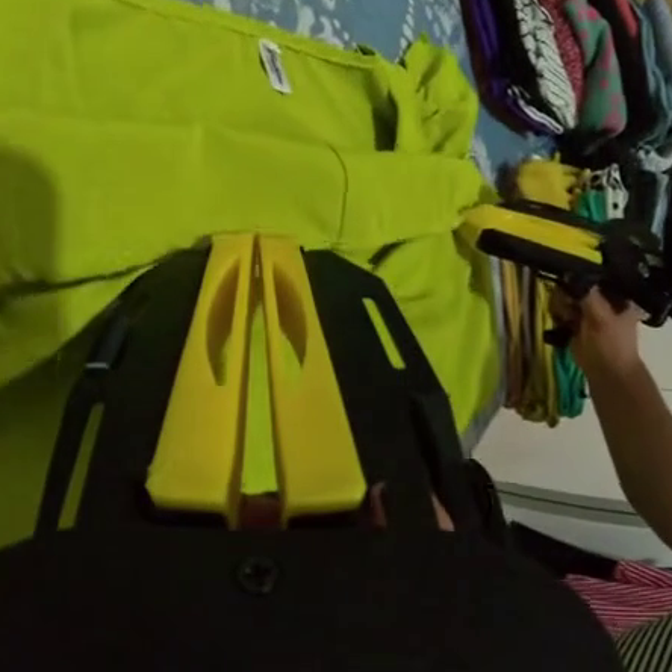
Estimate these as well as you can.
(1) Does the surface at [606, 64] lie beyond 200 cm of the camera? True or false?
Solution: false
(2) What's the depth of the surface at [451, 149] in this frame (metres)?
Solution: 0.381 m
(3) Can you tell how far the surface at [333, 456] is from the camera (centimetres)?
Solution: 7.3 cm
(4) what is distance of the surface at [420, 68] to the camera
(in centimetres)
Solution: 35.8 cm
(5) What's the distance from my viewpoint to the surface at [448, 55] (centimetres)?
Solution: 36.4 cm
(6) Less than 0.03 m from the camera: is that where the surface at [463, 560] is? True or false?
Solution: false
